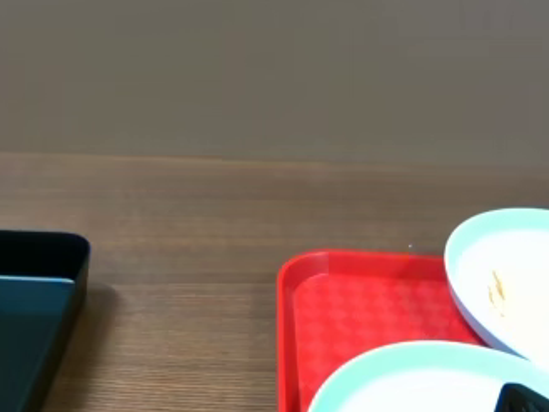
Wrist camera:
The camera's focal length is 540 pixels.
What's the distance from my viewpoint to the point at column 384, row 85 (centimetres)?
about 59.0 cm
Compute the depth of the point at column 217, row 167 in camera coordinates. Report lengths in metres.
about 0.591 m
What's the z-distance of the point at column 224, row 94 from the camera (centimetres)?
about 58.1 cm
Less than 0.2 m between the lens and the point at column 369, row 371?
nope
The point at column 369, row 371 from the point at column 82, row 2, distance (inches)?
about 17.2 in
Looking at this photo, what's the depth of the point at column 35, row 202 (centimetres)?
about 49.4 cm
